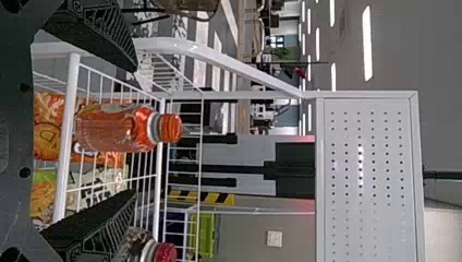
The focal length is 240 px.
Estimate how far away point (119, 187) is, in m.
0.558
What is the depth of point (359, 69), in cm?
427.5
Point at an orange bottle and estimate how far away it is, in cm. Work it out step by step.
Location: (117, 128)
Edges: (75, 128), (182, 128)
Span in the image = 182 - 75 = 107 px
Actual span ~ 13.3 cm
Depth = focal length * actual span / span in the image = 240 * 13.3 / 107 = 29.8 cm
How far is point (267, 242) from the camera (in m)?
2.030
